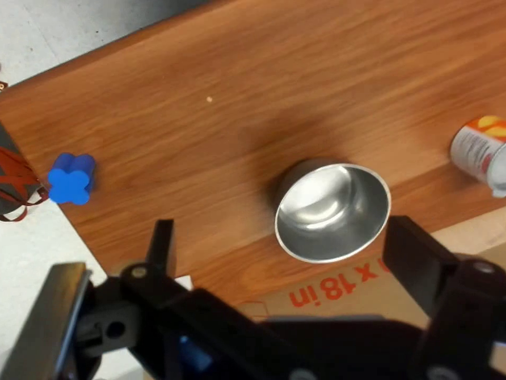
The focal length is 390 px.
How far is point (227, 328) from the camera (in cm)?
8.5
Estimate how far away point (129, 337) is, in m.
0.114
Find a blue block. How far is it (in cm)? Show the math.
Position in the image: (70, 174)
Opposite edges: (48, 177), (93, 180)
Apparent span = √((93 − 48)² + (180 − 177)²) = 45 px
Physical span ≈ 3.9 cm
Distance = focal length × physical span ÷ apparent span = 390 × 3.9 ÷ 45 = 33.8 cm
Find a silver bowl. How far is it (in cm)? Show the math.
Position in the image: (332, 211)
Opposite edges: (324, 262), (340, 163)
Apparent span = √((340 − 324)² + (262 − 163)²) = 100 px
Physical span ≈ 10.9 cm
Distance = focal length × physical span ÷ apparent span = 390 × 10.9 ÷ 100 = 42.5 cm
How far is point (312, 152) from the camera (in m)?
0.409
